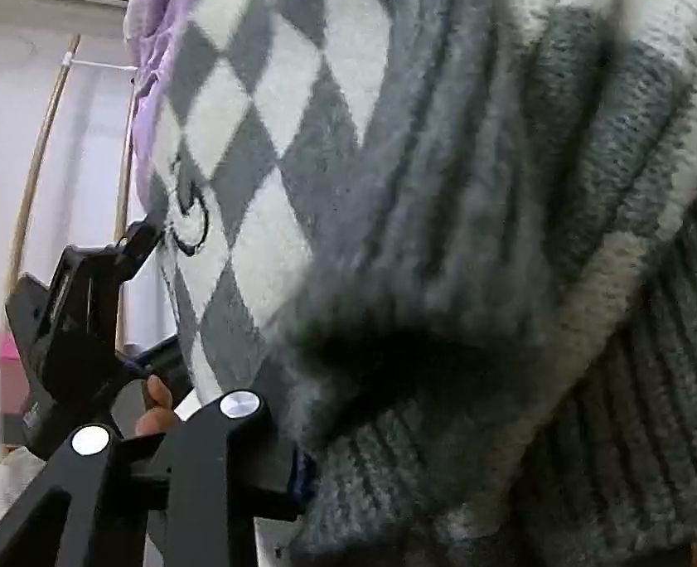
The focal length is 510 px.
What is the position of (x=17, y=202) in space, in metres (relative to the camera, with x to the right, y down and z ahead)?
(-1.679, -0.309, 2.163)

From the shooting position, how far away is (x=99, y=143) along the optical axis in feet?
8.389

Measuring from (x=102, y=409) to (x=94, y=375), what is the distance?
0.021 m

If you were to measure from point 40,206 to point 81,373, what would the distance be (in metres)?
2.427

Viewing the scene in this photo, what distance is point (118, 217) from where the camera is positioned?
6.564ft

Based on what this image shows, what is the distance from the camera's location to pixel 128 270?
27.8cm

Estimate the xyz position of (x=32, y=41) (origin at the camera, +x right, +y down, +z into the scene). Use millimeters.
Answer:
(-2195, -1454, 2667)

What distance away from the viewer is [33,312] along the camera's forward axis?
0.944 ft

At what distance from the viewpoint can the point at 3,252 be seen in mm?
2014

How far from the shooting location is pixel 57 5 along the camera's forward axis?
2620 millimetres

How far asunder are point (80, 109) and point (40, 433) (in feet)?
9.625

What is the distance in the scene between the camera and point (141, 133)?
3.913ft

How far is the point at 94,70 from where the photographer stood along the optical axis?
9.094 feet

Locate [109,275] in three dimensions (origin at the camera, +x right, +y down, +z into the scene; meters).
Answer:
(-0.137, 0.001, 0.271)

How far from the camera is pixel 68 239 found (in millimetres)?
2215
